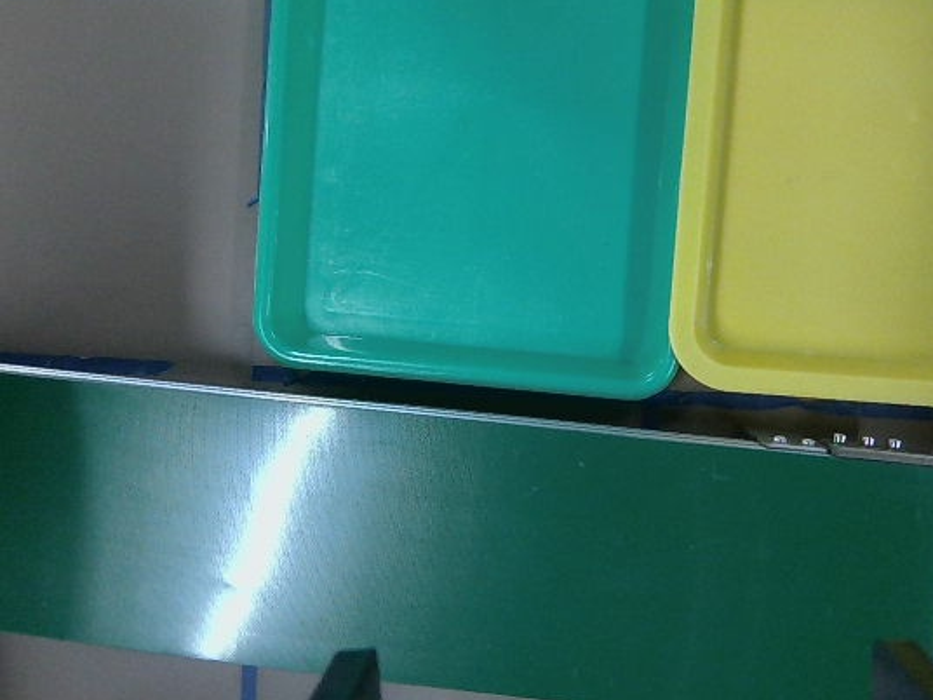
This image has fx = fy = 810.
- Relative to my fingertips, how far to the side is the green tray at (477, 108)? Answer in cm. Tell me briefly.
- Looks like 6.2 cm left.
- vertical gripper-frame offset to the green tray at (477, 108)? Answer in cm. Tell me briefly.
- Approximately 17.7 cm up.
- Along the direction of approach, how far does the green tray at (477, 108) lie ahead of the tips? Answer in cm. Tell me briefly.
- 34.3 cm ahead.
